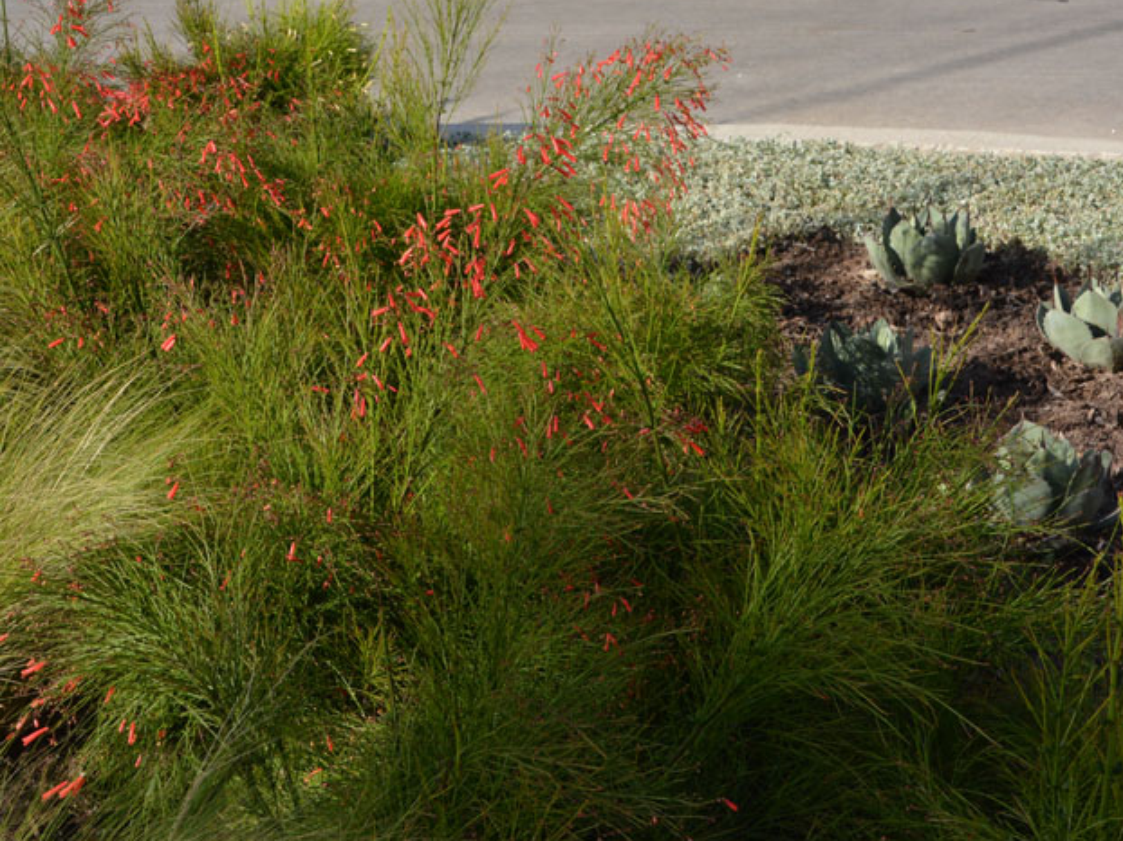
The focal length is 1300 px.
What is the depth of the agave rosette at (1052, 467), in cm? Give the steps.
Opposite edges: (993, 473), (1110, 473)
Physical span ≈ 26.5 cm
Apparent span = 1110 - 993 = 117 px
Depth = focal length · physical span / apparent span = 1300 · 26.5 / 117 = 294.4 cm
